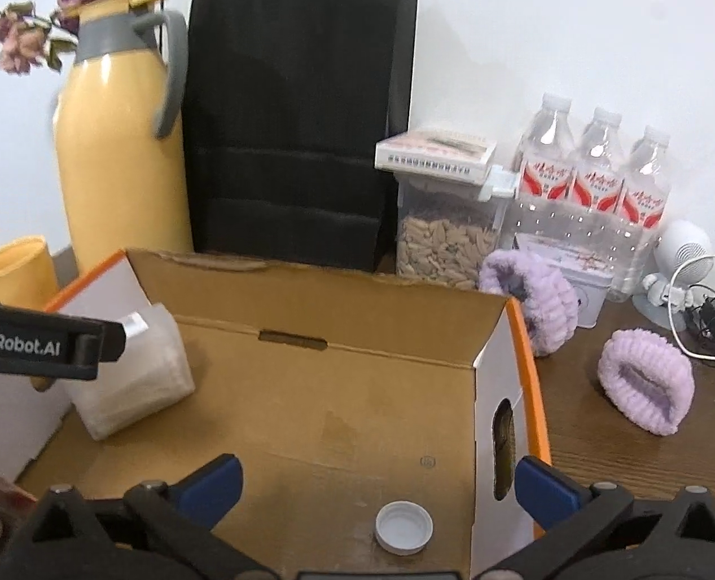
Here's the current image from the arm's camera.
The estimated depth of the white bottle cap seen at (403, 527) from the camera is 19.4 centimetres.
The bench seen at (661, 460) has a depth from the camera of 23.8 centimetres.
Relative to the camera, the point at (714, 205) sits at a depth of 39.5 centimetres.
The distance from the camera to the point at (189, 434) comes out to 25.0 centimetres.
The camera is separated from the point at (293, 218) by 46.1 centimetres.
